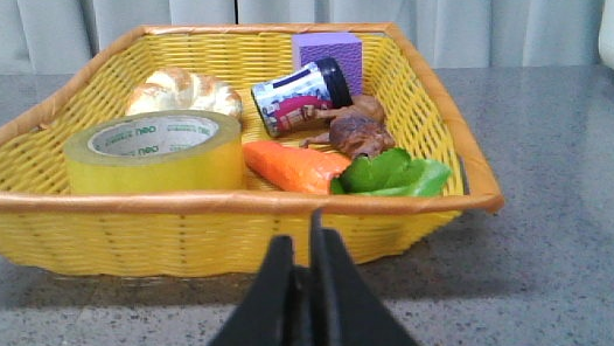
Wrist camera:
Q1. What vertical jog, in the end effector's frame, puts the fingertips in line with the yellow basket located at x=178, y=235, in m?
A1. 0.085 m down

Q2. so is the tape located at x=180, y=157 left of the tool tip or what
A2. yes

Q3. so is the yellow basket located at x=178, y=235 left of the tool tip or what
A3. yes

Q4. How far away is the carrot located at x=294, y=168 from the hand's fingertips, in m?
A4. 0.246 m

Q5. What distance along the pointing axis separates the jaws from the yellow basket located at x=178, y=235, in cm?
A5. 15.2 cm

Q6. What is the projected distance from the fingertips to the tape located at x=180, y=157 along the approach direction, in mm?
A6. 203 mm

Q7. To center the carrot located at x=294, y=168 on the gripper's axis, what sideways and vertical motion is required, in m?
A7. 0.005 m left and 0.085 m down

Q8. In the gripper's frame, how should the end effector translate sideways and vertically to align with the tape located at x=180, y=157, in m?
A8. 0.071 m left and 0.065 m down

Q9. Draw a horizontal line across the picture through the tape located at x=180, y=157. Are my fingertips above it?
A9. no

